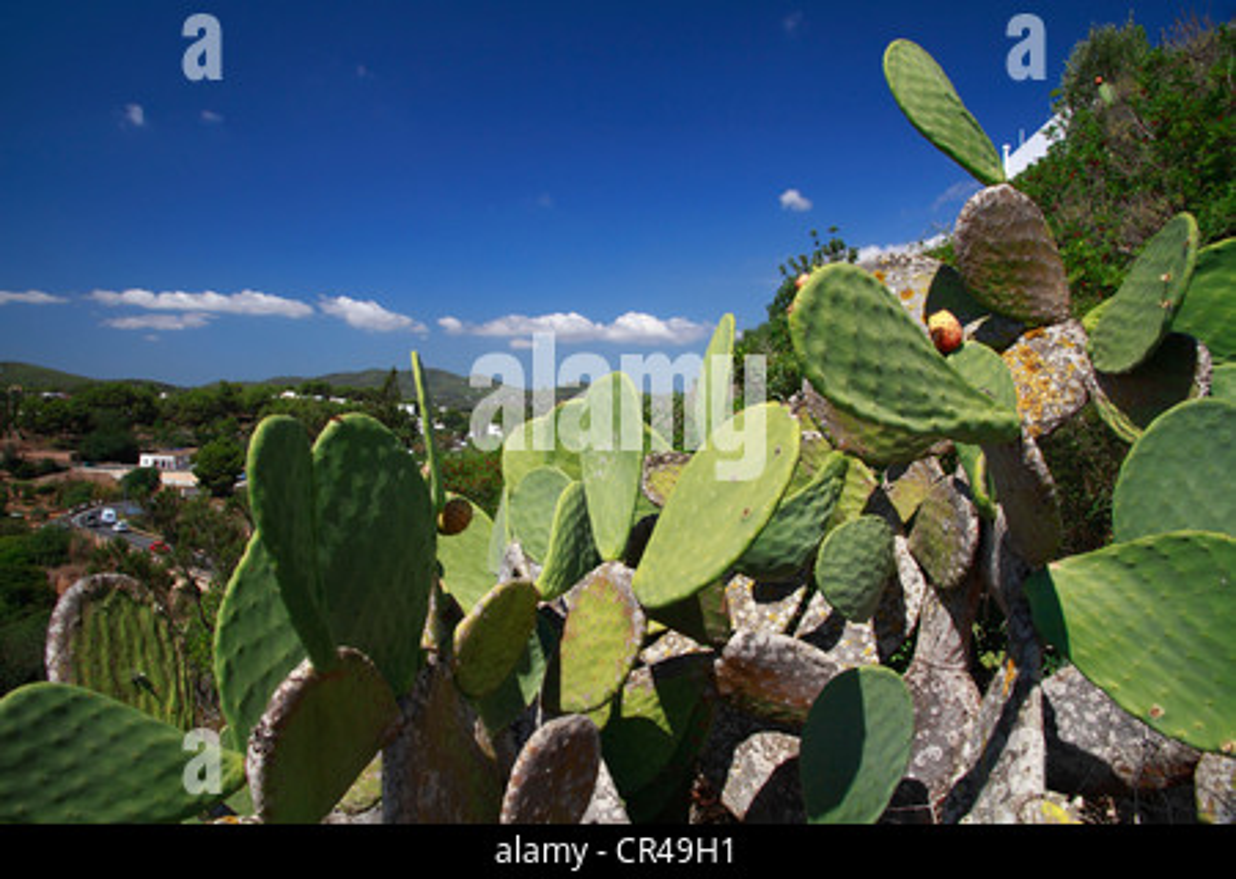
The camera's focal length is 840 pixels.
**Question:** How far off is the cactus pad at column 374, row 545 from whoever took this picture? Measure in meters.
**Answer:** The cactus pad at column 374, row 545 sits about 1.034 meters away.

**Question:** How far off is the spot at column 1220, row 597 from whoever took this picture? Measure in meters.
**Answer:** The spot at column 1220, row 597 sits about 1.046 meters away.

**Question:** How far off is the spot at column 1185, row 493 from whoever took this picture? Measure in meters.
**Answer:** The spot at column 1185, row 493 sits about 1.170 meters away.

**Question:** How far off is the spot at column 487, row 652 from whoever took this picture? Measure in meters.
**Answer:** The spot at column 487, row 652 sits about 1.102 meters away.

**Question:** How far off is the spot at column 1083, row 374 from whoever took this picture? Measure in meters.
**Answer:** The spot at column 1083, row 374 sits about 1.475 meters away.

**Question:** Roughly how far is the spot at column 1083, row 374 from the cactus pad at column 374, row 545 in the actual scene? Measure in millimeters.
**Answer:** It's about 1221 millimeters.

